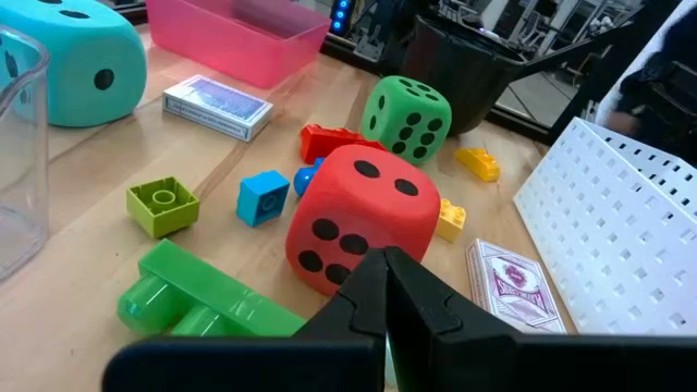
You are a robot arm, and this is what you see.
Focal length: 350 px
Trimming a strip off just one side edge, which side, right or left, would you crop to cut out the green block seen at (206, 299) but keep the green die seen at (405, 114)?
left
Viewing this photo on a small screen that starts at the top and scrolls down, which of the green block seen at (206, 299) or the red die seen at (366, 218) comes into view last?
the green block
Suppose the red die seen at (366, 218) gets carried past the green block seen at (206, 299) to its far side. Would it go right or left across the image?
left
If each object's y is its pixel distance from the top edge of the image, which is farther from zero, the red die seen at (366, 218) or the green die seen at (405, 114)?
the red die
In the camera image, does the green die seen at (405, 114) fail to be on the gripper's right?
no
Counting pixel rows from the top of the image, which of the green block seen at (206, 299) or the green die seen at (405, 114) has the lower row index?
the green die
